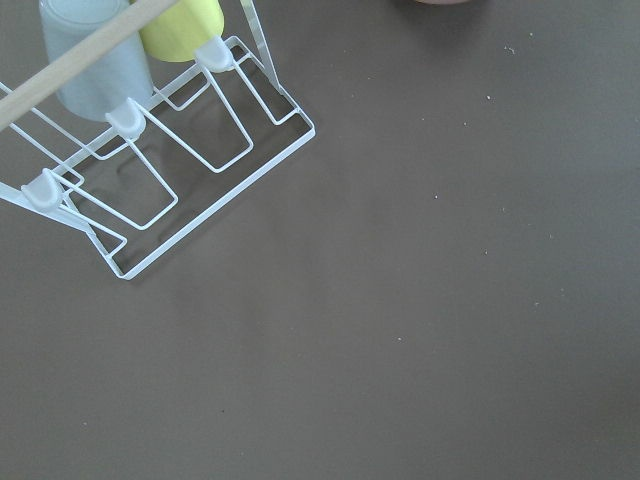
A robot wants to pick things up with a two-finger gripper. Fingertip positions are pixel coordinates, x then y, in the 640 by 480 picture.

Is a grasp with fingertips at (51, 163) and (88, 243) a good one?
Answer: Yes

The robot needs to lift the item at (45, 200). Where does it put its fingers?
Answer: [[41, 222], [95, 184]]

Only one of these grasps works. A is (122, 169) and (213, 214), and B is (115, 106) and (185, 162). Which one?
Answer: B

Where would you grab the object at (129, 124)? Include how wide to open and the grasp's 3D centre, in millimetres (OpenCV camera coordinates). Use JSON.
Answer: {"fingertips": [[121, 168], [173, 103]], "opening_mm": 56, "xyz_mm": [-116, -72, 312]}

